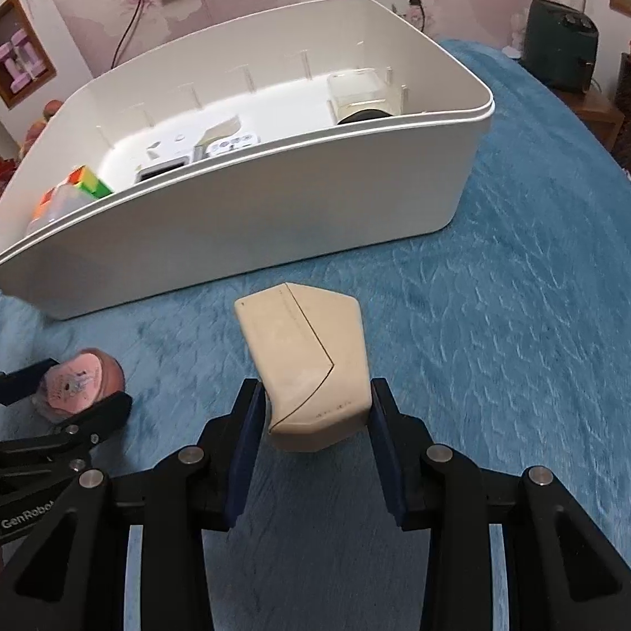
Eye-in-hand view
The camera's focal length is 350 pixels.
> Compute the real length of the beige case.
5.9 centimetres
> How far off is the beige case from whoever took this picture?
11.0 centimetres
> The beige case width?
3.6 centimetres
